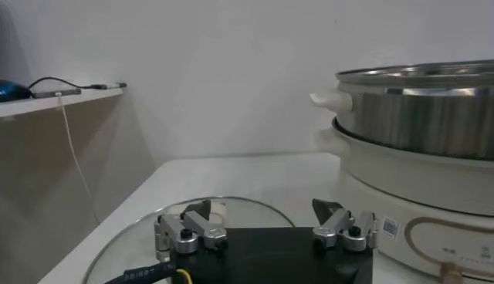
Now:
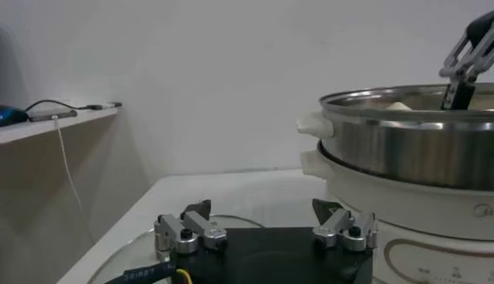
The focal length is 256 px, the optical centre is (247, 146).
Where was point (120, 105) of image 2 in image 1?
[125, 85]
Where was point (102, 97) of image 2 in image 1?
[107, 77]
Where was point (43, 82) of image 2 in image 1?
[47, 60]
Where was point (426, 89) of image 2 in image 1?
[450, 67]
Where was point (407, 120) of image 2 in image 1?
[433, 87]
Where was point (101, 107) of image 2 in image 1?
[106, 87]
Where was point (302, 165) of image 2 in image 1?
[316, 142]
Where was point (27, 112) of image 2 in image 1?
[30, 89]
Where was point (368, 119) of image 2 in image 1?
[390, 88]
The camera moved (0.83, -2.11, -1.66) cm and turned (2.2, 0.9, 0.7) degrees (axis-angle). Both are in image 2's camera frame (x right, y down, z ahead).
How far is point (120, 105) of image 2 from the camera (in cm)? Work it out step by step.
Same point in image 1: (125, 85)
Lens distortion: small
Corrected for the turn = (125, 85) rotated by (-2.2, -0.9, -0.7) degrees = (120, 96)
Shift in y = 96 − 105 = -9 px, too small to triangulate
Depth by eye ≈ 71.3 cm
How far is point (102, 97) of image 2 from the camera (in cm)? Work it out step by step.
Same point in image 1: (107, 77)
Lens distortion: small
Corrected for the turn = (107, 77) rotated by (-2.2, -0.9, -0.7) degrees = (102, 89)
Shift in y = 89 − 97 = -8 px, too small to triangulate
Depth by eye ≈ 71.5 cm
